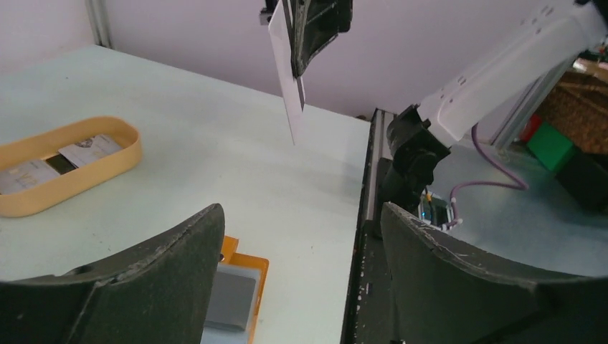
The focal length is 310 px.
<question>Less than 20 centimeters between the lens and the oval orange tray seen at 107,172? (Y/N)</question>
<answer>N</answer>
<question>Find the distance between the surface at 459,284 and the camera. Use a full sentence.</question>
<answer>The z-distance from the camera to the surface at 459,284 is 7.4 centimeters.</answer>
<question>Estimate the distance between the camera and the surface at 432,55. Use a full sentence.</question>
<answer>The image puts the surface at 432,55 at a depth of 66.1 centimeters.</answer>
<question>Looking at this photo, what's the depth of the surface at 497,25? Use a full sentence.</question>
<answer>In this image, the depth of the surface at 497,25 is roughly 60.2 centimeters.</answer>
<question>whether the surface at 273,116 is farther from the viewer than the surface at 54,221
(Y/N)</question>
<answer>Y</answer>
<question>Please tell me the depth of the surface at 586,168 as seen from the camera. Use a full sentence.</question>
<answer>The distance between the lens and the surface at 586,168 is 59.7 centimeters.</answer>
<question>Range to the surface at 326,84? Use a full sentence.</question>
<answer>In camera coordinates, the surface at 326,84 has a depth of 74.9 centimeters.</answer>
